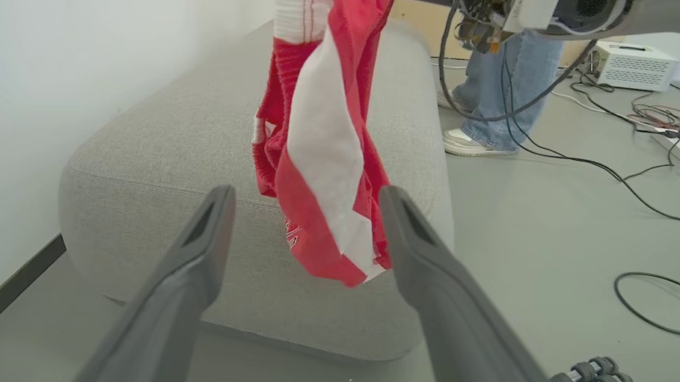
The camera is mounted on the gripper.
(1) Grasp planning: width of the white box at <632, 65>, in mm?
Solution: 218 mm
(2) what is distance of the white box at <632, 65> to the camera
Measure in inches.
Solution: 66.3 in
